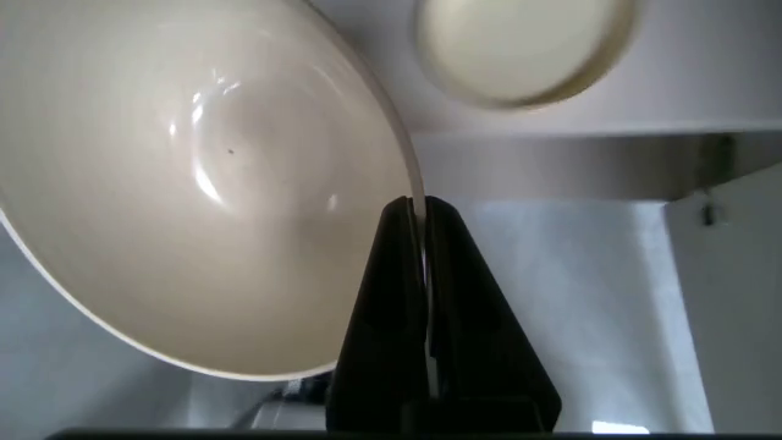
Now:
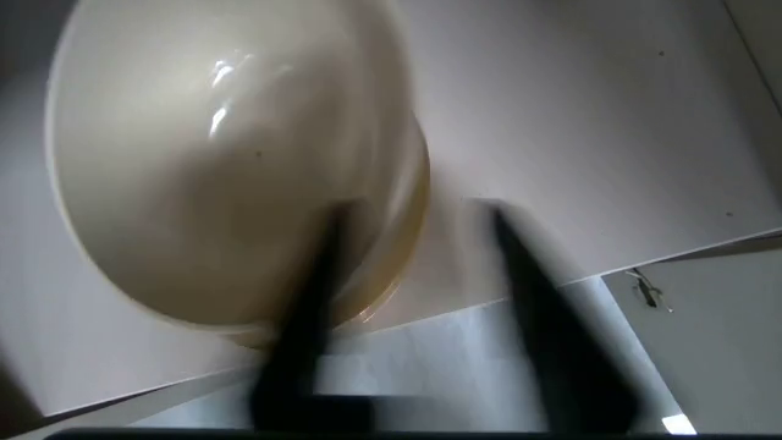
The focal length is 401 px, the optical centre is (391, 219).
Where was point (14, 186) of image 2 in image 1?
out of view
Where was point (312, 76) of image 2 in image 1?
out of view
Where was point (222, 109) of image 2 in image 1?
out of view
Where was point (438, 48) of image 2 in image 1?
out of view
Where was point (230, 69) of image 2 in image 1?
out of view
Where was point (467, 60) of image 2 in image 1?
out of view
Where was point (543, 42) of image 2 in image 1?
out of view
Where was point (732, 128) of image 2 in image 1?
out of view
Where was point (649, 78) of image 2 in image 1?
out of view
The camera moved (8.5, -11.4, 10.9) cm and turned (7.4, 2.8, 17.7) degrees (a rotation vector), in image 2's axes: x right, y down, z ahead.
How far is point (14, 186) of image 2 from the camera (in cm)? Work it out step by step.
Match in image 1: out of view, so can't triangulate
Depth ≈ 27.3 cm
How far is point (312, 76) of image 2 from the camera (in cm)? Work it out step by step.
Match in image 1: out of view, so can't triangulate
Depth ≈ 15.4 cm
